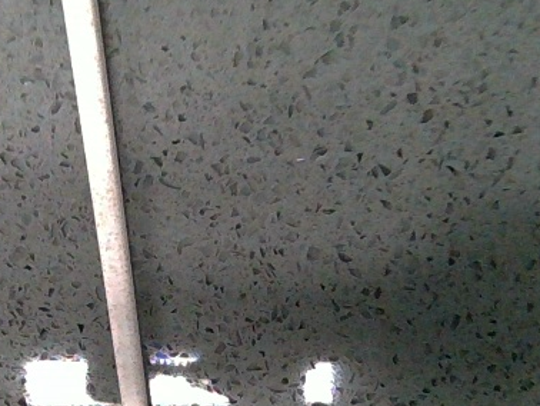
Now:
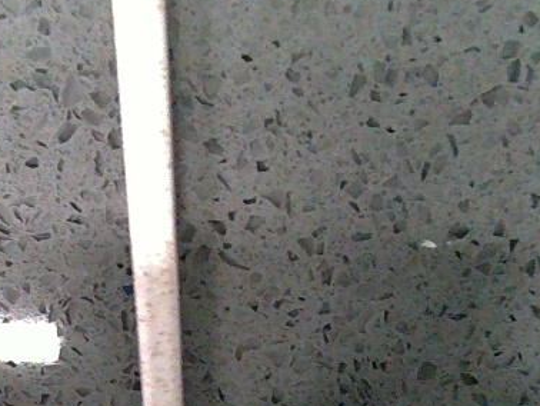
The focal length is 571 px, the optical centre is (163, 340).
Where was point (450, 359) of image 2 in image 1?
[328, 243]
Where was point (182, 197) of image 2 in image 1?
[132, 143]
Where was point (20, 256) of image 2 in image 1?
[31, 192]
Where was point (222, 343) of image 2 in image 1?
[167, 242]
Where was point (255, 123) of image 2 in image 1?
[174, 90]
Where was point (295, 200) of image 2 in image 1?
[206, 138]
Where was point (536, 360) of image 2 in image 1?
[391, 240]
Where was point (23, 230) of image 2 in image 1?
[32, 174]
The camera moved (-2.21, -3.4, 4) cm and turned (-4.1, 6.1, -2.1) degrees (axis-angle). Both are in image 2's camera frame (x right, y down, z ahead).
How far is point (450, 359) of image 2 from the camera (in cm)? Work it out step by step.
Same point in image 1: (328, 243)
Lens distortion: small
Without the rotation = (328, 243) rotated by (4.1, -6.1, 2.1) degrees = (270, 208)
Parallax in x = 270 - 450 = -180 px
Pixels from centre = 270 - 163 = 107 px
Depth = (focal length * move right - pixels from centre * move ahead) / parallax = (571 * (-2.21) - 107 * 4) / (-180) = (-1261.91 - 428) / (-180) = -1689.91 / (-180) = 9.4 cm
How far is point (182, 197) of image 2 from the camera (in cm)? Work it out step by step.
Same point in image 1: (132, 143)
Lens distortion: small
Without the rotation = (132, 143) rotated by (4.1, -6.1, 2.1) degrees = (77, 91)
Parallax in y = 91 - 197 = -106 px
Pixels from centre = 91 - 340 = -249 px
Depth = (focal length * move down - pixels from centre * move ahead) / parallax = (571 * (-3.4) - (-249) * 4) / (-106) = (-1941.4 - (-996)) / (-106) = -945.4 / (-106) = 8.9 cm
